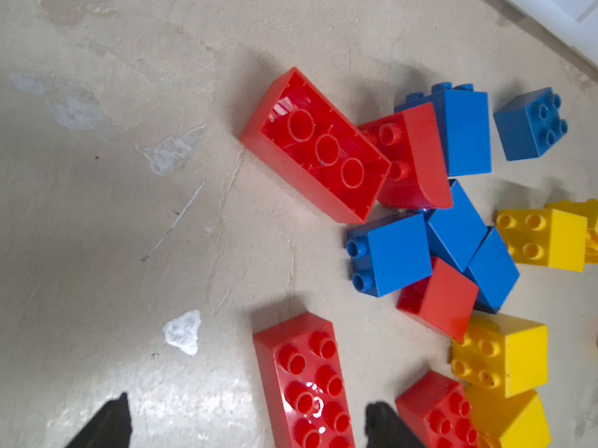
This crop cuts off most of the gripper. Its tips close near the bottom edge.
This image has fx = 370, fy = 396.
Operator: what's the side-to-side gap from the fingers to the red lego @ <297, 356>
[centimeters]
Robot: 2 centimeters to the right
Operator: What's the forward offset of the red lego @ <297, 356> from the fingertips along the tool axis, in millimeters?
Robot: 51 millimeters
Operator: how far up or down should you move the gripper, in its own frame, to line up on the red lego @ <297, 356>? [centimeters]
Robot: 3 centimeters down
